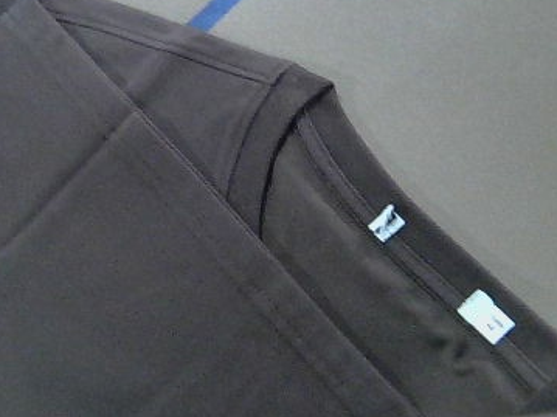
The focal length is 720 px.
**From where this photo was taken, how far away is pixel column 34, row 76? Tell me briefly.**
Its depth is about 0.349 m.

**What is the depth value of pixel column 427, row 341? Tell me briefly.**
Approximately 0.309 m.

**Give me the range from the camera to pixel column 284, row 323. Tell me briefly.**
Close to 0.319 m.

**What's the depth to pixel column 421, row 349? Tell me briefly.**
Depth: 0.309 m.

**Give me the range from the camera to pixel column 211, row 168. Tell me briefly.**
The depth is 0.330 m.

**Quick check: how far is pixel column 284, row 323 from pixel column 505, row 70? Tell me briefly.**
Close to 0.142 m.

